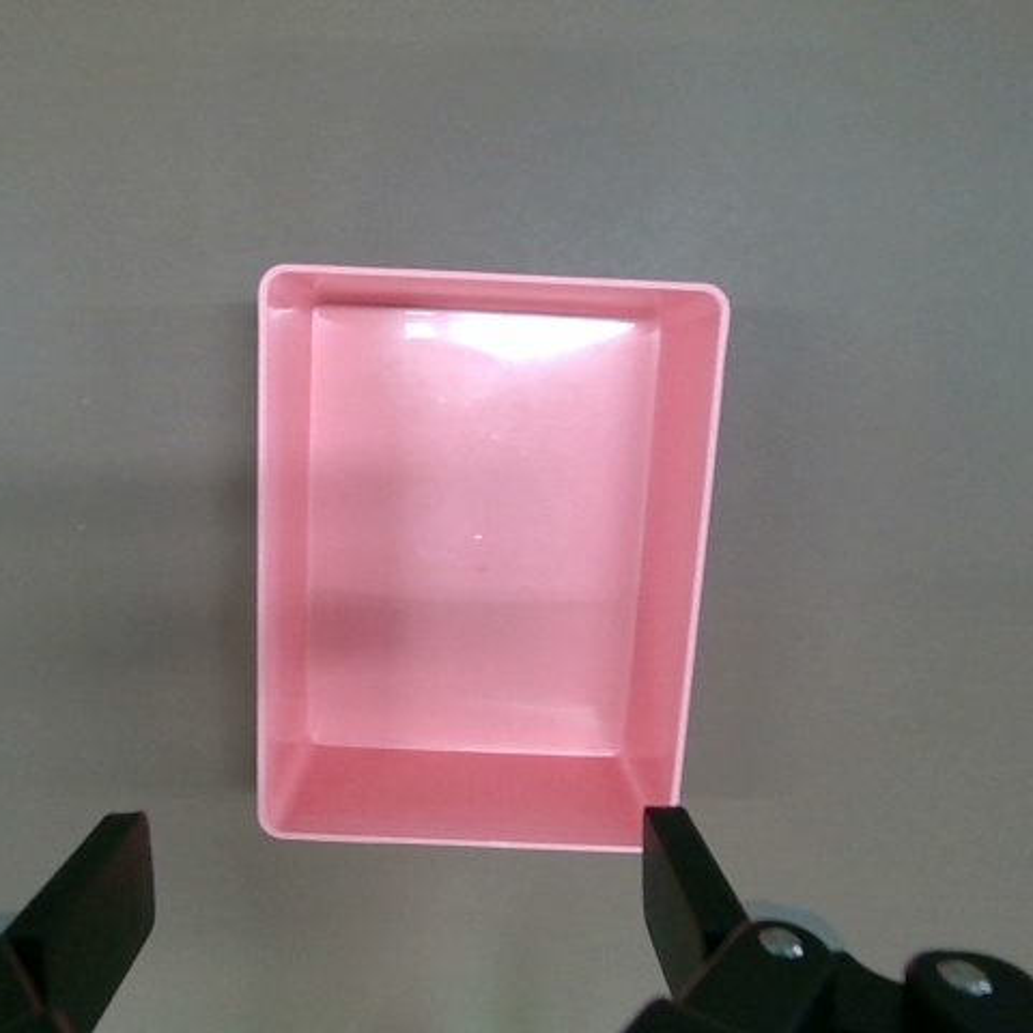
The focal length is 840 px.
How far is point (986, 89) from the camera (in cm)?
49.1
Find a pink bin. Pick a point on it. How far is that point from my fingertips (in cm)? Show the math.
Where the fingertips would meet: at (397, 823), depth ~ 16.4 cm
Pink bin: at (480, 552), depth ~ 54.9 cm
Ahead = object depth - fingertip depth = 54.9 - 16.4 = 38.5 cm
Right of the fingertips ~ 2.9 cm
Down from the fingertips ~ -3.9 cm
Distance = sqrt(ahead**2 + right**2 + down**2) = sqrt(38.5**2 + 2.9**2 + (-3.9)**2) = 38.8 cm
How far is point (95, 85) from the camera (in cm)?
49.5
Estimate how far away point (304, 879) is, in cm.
59.4
